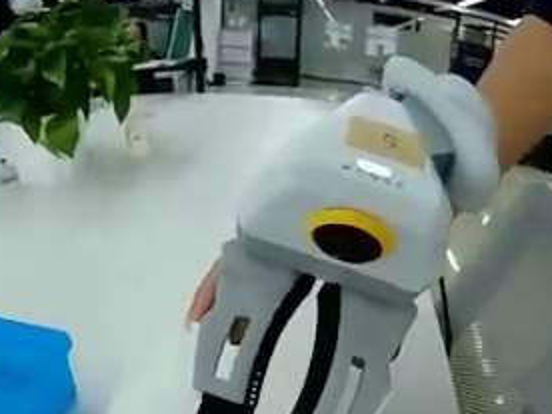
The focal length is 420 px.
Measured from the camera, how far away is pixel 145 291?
39.5cm

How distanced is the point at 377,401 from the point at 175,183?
0.597 metres

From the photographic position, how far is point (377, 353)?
15.8 centimetres

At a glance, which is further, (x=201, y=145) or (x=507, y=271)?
(x=201, y=145)

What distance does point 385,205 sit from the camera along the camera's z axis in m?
0.119

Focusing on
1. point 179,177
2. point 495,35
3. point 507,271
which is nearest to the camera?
point 507,271

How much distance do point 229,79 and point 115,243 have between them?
20.670ft

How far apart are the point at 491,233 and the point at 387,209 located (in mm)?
320

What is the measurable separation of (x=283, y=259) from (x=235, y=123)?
107.8cm

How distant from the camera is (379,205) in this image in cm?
11.9

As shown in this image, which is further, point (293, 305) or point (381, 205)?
point (293, 305)

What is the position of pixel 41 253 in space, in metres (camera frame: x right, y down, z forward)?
(-0.284, 0.046, 0.454)

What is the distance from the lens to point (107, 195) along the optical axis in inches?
24.96

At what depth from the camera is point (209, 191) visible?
25.96 inches

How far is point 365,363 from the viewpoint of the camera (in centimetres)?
15.6

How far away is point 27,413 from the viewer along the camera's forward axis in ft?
0.642

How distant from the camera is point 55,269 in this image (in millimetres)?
421

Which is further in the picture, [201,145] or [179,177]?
[201,145]

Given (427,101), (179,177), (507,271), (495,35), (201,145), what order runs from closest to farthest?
(427,101)
(507,271)
(179,177)
(201,145)
(495,35)

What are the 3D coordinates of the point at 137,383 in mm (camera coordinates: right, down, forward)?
(-103, 129, 280)

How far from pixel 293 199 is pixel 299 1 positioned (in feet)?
21.710

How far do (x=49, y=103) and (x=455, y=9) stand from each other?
21.400 feet

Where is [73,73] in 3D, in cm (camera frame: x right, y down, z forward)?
(-30.5, -22.4, 58.4)
